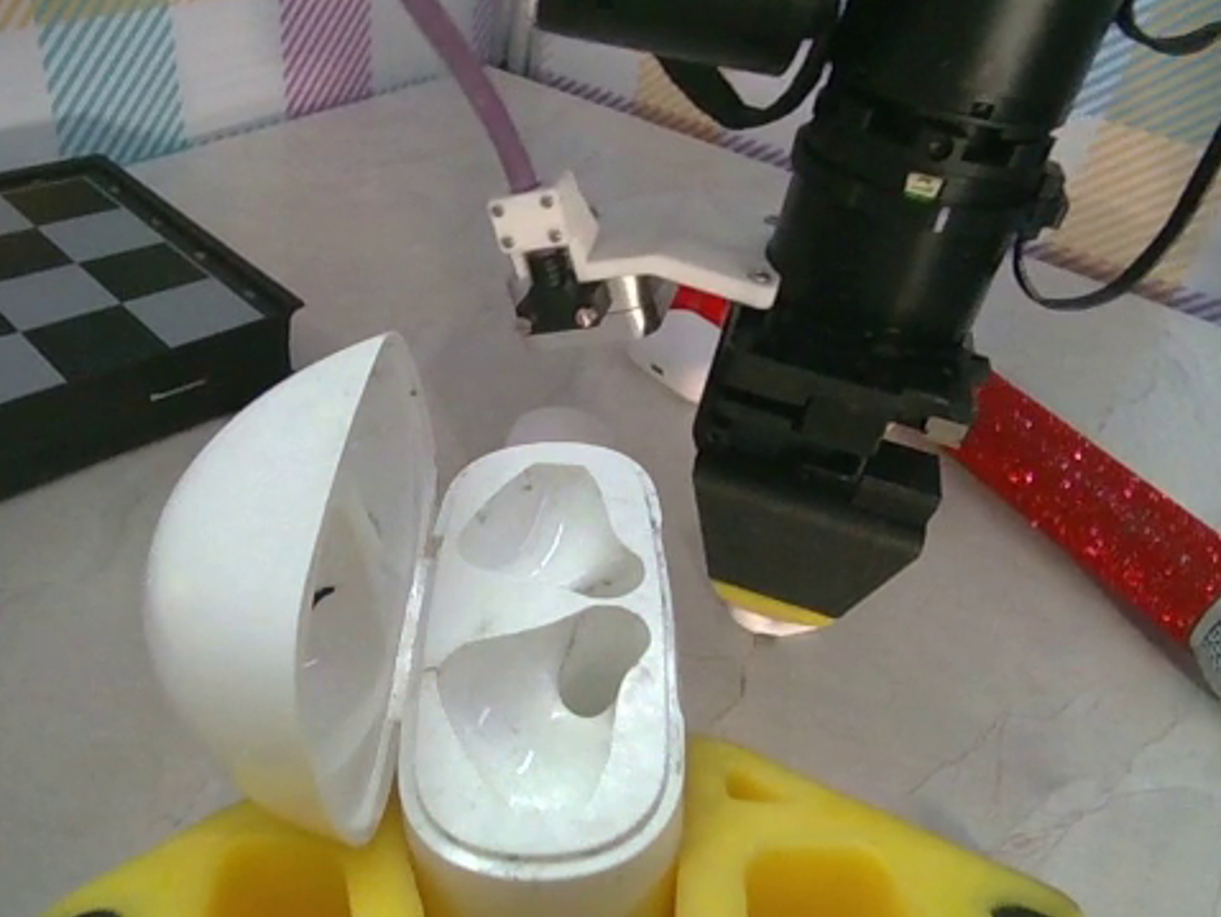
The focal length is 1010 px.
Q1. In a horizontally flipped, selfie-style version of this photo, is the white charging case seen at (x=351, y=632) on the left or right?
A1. Right.

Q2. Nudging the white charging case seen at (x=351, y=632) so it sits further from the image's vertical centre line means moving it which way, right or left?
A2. Left.

